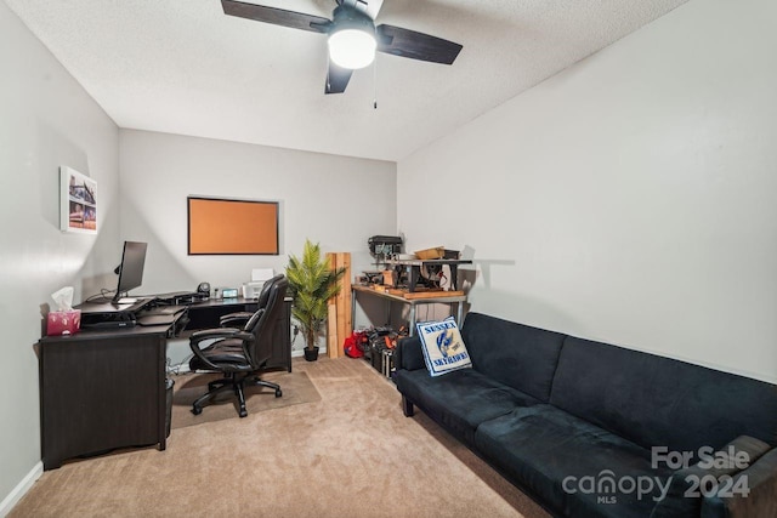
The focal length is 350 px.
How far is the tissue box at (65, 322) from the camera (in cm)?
215.6
